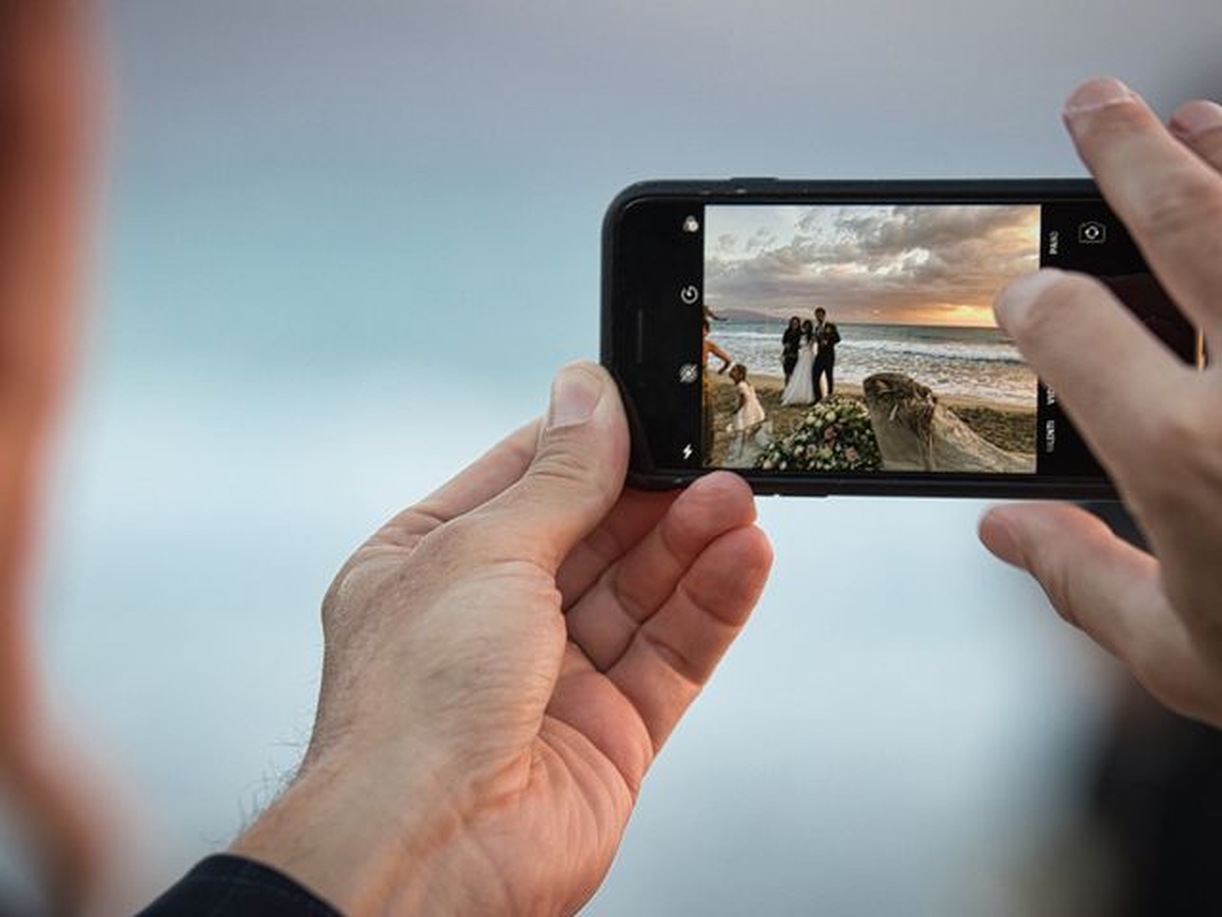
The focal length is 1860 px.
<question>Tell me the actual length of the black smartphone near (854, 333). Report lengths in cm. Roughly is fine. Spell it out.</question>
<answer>Fourteen centimetres</answer>
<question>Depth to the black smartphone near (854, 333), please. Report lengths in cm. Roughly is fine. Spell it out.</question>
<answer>Forty-four centimetres</answer>
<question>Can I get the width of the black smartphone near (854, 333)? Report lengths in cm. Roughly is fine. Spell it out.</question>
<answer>Seven centimetres</answer>
